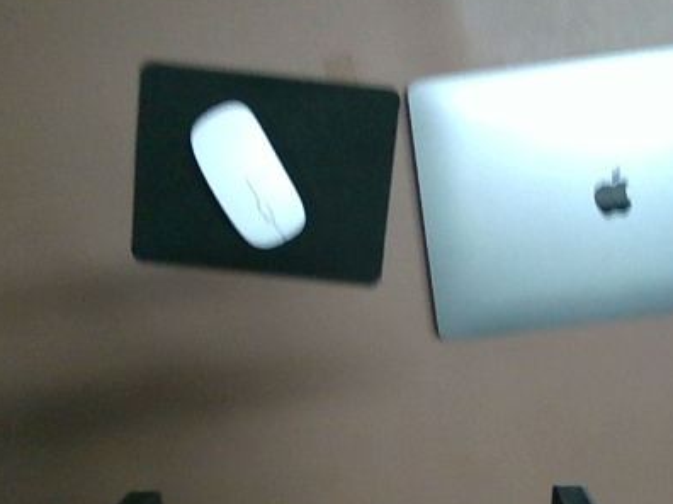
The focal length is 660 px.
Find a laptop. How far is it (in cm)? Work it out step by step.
Position in the image: (604, 187)
Edge pixels: (596, 56), (630, 316)
Size in pixels = sqrt((630 - 596)**2 + (316 - 56)**2) = 262 px
Real size ~ 21.4 cm
Distance from the camera = focal length * real size / size in pixels = 660 * 21.4 / 262 = 53.9 cm
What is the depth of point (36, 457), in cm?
56.9
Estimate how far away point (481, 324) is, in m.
0.55
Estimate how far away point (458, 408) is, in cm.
56.5
